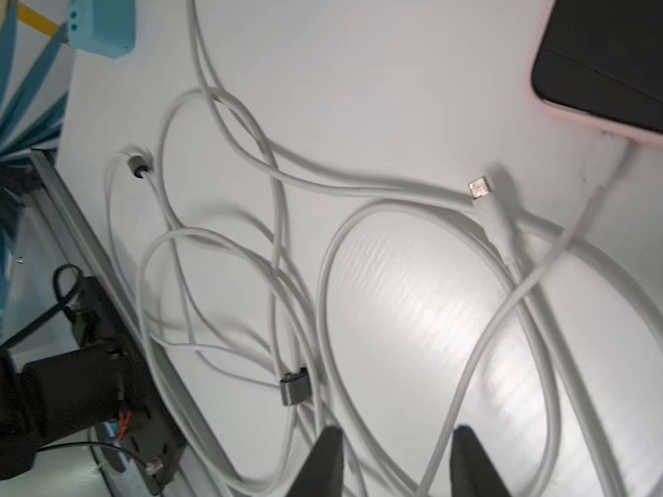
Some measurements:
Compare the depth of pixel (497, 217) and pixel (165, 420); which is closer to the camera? pixel (497, 217)
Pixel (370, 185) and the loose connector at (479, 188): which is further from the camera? pixel (370, 185)
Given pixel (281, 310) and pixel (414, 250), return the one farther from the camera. pixel (281, 310)
